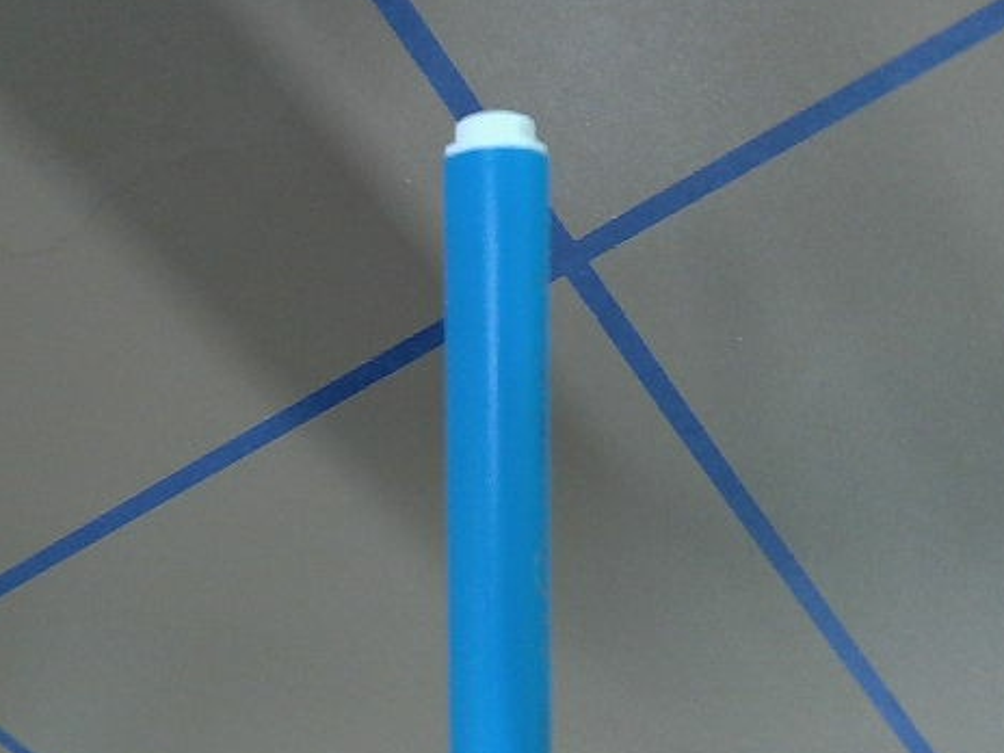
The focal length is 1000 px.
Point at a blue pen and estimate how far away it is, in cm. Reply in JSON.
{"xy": [496, 159], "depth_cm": 13.1}
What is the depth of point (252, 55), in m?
0.333
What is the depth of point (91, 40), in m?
0.333
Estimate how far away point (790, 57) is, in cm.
32.6
